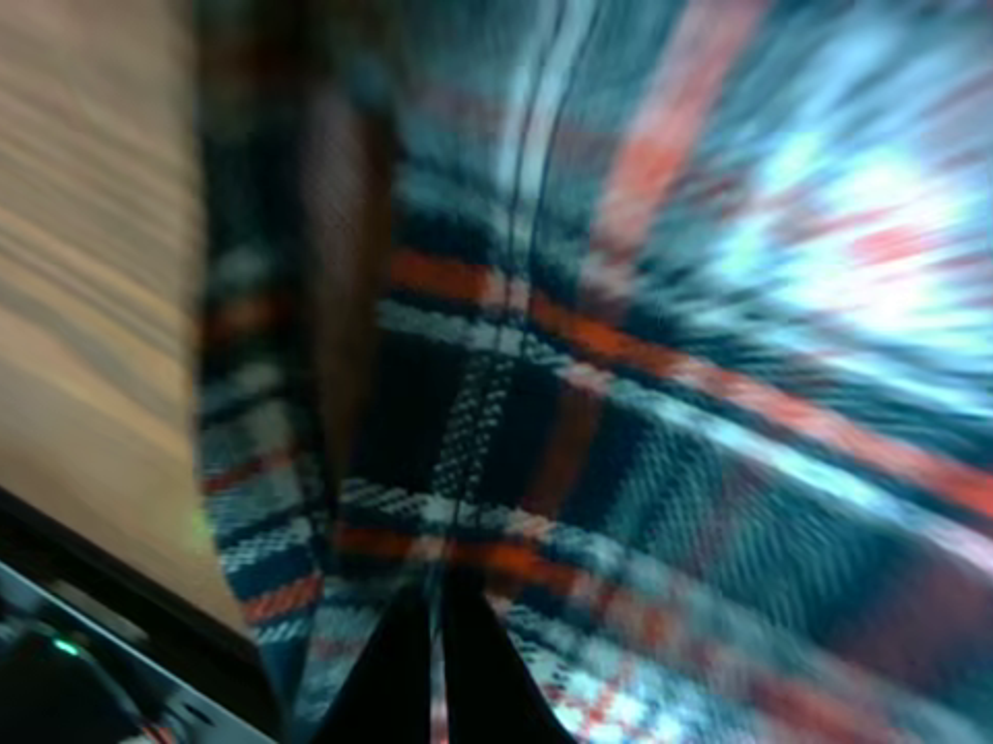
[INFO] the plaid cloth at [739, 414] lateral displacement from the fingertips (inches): 2 right
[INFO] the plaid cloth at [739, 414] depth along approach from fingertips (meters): 0.05
